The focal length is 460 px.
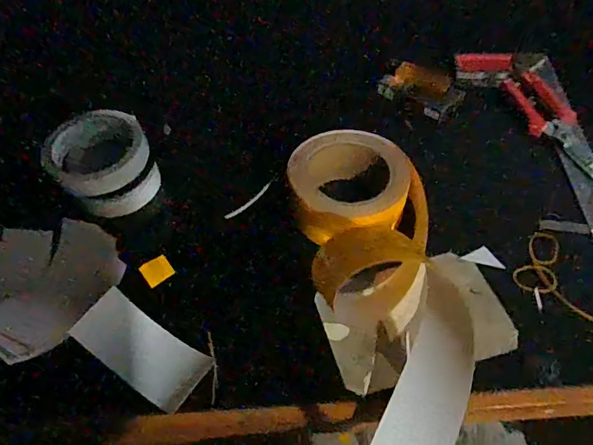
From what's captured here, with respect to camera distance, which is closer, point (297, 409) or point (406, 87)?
point (297, 409)

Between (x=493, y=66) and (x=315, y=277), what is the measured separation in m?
0.393

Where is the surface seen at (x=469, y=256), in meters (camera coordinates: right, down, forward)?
(0.163, 0.032, 0.435)

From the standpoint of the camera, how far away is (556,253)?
0.429m

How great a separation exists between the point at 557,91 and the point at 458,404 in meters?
0.434

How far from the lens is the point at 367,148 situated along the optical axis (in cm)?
45.4

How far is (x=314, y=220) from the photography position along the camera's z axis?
0.433 m

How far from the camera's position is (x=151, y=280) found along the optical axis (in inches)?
17.01

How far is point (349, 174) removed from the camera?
1.468ft

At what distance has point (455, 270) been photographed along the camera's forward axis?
16.51 inches

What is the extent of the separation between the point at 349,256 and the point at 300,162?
10.6cm

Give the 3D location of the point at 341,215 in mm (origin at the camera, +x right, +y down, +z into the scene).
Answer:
(42, -6, 433)

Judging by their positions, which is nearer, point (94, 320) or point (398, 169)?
point (94, 320)

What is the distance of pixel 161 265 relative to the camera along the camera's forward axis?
1.450 feet

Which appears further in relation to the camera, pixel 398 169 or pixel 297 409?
pixel 398 169

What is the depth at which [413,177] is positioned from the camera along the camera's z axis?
43.5 cm

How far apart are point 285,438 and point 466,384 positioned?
0.145m

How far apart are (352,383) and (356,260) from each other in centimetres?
10.9

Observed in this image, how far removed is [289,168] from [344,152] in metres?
0.056

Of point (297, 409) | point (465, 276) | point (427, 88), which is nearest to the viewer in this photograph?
point (297, 409)

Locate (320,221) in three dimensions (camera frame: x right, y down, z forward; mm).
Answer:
(22, -1, 433)

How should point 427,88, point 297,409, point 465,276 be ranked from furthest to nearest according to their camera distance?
1. point 427,88
2. point 465,276
3. point 297,409

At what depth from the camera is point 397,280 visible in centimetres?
41.1
